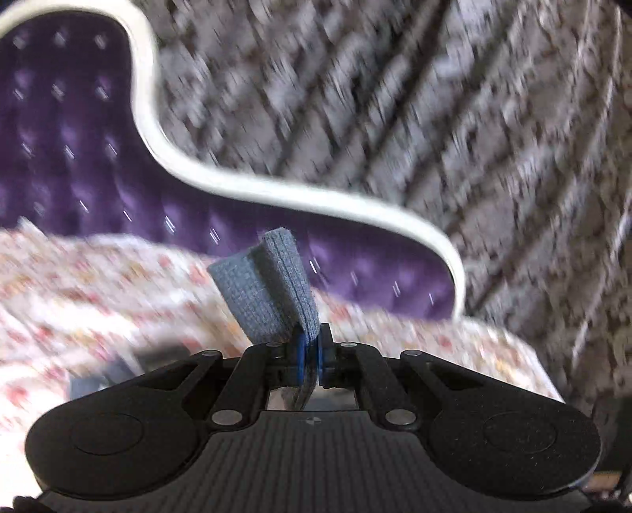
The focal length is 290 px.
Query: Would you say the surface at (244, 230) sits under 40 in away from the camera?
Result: Yes.
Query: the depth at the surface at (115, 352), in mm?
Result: 223 mm.
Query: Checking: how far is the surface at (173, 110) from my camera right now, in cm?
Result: 46 cm.
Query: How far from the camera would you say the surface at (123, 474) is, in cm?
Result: 4 cm.
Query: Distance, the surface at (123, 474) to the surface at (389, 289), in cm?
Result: 58 cm.
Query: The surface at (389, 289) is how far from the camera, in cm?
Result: 59 cm.
